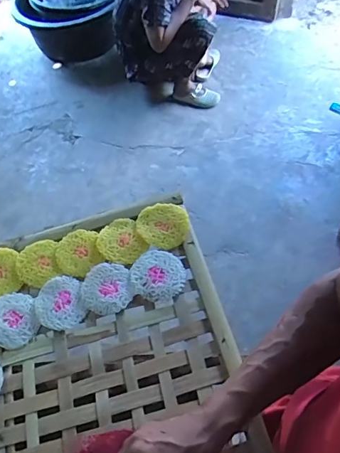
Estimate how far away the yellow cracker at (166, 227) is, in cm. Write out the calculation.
Endpoints: (135, 226), (190, 226)
Real size ≈ 8.5 cm
Size in the image = 190 - 135 = 55 px
Focal length ≈ 410 px
Distance = focal length × real size / size in the image = 410 × 8.5 / 55 = 63.4 cm
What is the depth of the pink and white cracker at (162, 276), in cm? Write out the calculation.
Endpoints: (130, 275), (187, 275)
Real size ≈ 8.4 cm
Size in the image = 187 - 130 = 57 px
Distance = focal length × real size / size in the image = 410 × 8.4 / 57 = 60.4 cm
